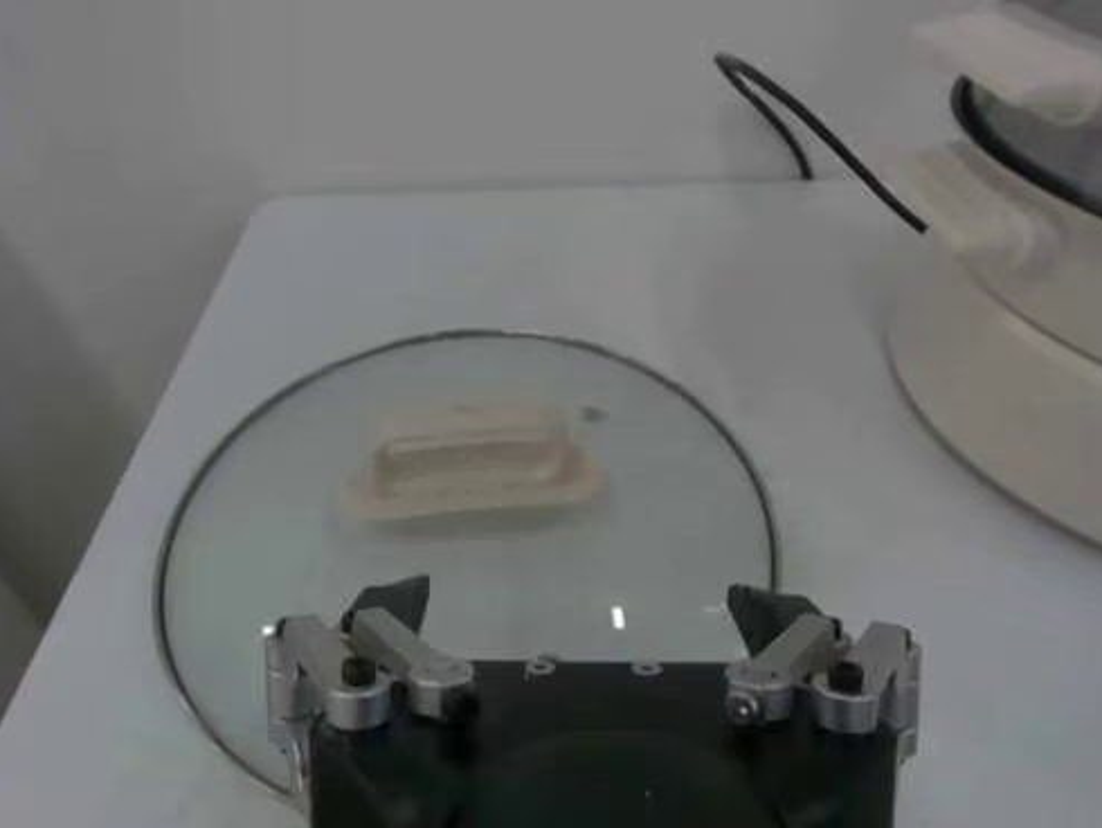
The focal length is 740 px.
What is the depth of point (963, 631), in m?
0.30
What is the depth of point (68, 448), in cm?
66.7
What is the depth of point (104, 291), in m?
0.58
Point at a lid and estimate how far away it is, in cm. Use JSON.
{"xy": [504, 464], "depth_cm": 31.5}
